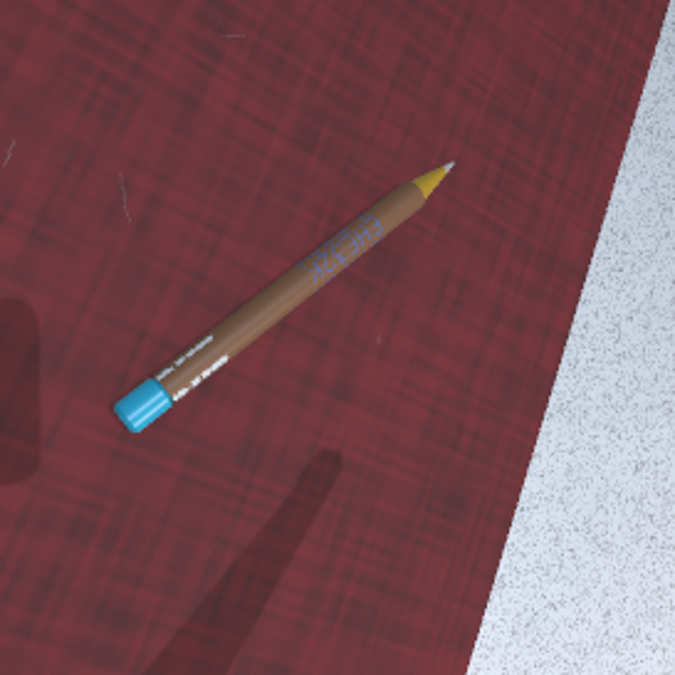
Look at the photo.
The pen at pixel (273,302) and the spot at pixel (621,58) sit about 6.5 inches from each other.
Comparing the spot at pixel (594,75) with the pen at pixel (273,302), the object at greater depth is the spot at pixel (594,75).
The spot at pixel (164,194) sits 6.8 inches from the camera.
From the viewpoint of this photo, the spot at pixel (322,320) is 7.5 inches away.
